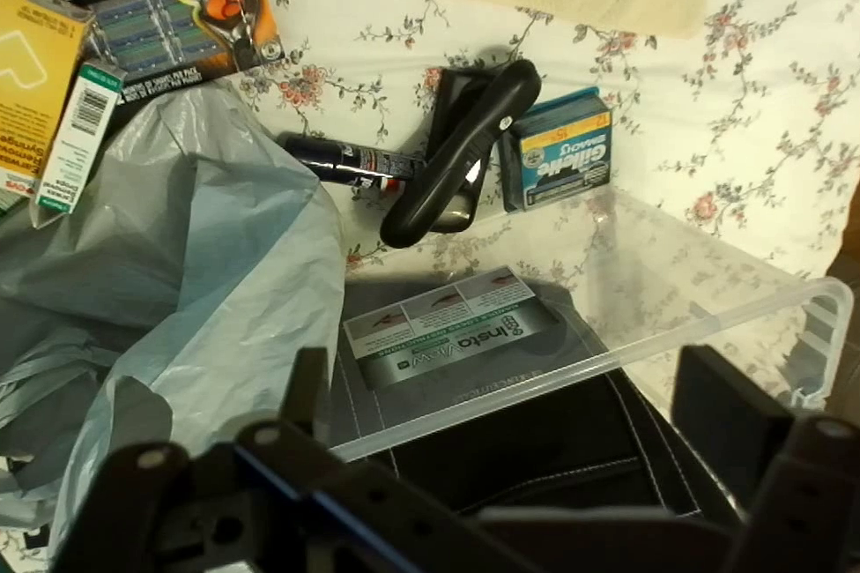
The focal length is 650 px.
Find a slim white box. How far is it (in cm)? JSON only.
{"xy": [78, 137], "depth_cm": 44.1}
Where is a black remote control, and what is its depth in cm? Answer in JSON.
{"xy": [463, 150], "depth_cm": 55.0}
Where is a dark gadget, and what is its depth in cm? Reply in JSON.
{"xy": [453, 104], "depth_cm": 56.0}
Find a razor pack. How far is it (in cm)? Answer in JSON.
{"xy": [168, 36], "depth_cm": 46.8}
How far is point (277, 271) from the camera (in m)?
0.445
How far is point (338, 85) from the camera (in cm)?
54.0
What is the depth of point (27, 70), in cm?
41.6
